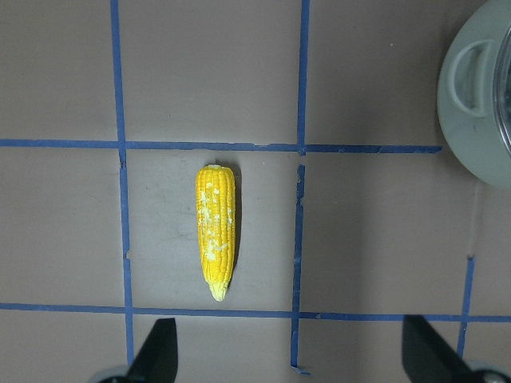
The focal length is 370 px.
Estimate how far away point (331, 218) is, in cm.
50.7
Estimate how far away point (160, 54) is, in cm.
47.5
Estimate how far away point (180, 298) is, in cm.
53.3
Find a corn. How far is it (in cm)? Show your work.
Position in the image: (215, 197)
Opposite edges: (215, 165), (215, 299)
Size in the image = 299 - 165 = 134 px
True size ~ 18.4 cm
Depth = focal length * true size / size in the image = 370 * 18.4 / 134 = 50.8 cm
